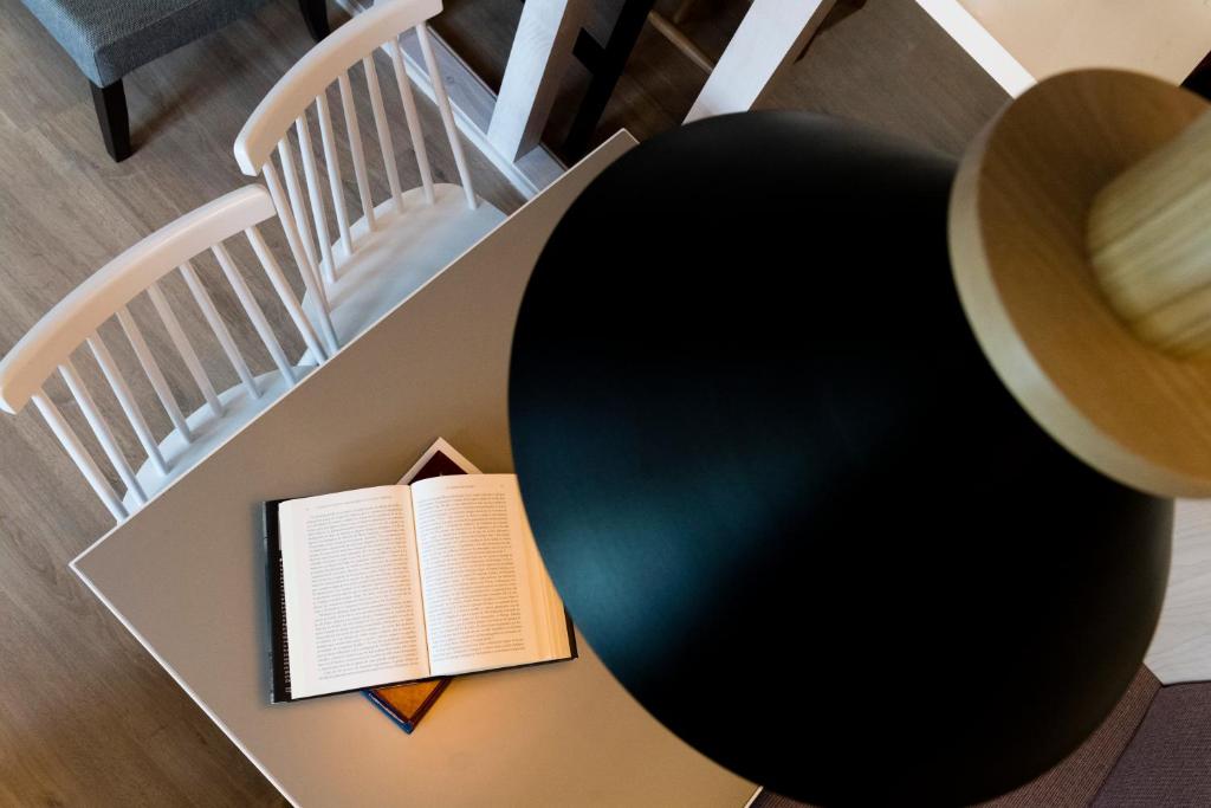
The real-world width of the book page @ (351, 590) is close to 0.5 ft.
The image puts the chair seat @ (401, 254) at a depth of 7.0 ft.
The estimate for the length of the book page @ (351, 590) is 0.8 ft.
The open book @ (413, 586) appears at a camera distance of 5.9 ft.
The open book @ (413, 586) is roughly 1.0 ft across.
